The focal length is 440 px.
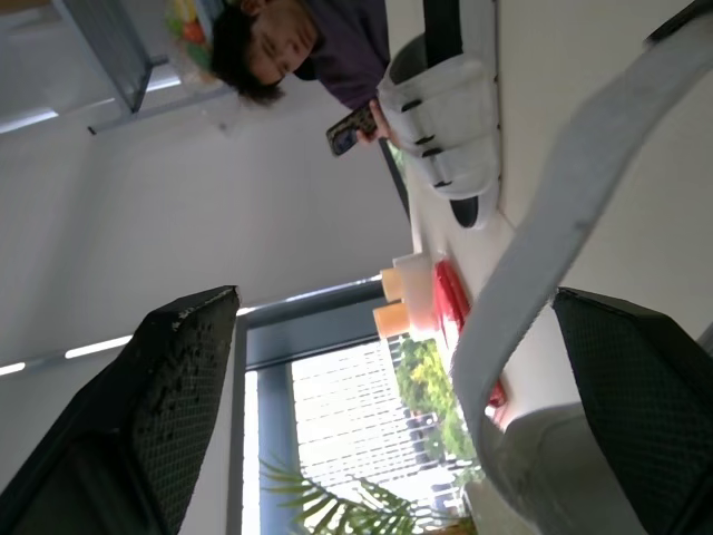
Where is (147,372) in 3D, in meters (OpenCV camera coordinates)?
(-0.029, 0.015, 0.061)

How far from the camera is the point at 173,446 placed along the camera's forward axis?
0.07 meters

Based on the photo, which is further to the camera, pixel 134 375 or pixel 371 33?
pixel 371 33

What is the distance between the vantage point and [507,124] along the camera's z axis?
0.30 m

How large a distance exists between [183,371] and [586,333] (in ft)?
0.25

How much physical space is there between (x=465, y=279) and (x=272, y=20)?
0.75 meters

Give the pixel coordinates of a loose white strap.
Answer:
(557, 223)

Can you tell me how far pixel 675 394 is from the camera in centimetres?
6.3

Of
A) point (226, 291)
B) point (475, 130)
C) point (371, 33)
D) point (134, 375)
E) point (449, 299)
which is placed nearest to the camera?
point (134, 375)

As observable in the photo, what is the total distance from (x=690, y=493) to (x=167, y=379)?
77mm

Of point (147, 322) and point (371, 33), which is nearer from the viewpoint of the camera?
point (147, 322)

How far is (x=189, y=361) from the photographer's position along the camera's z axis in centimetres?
7.1

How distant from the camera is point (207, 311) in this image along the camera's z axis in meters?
0.08

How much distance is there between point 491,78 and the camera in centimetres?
29.0

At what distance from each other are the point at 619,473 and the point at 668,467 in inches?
0.53

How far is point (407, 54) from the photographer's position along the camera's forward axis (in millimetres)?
337

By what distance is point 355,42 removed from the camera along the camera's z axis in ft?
3.14

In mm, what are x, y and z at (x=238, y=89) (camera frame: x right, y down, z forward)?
(-269, -403, 988)
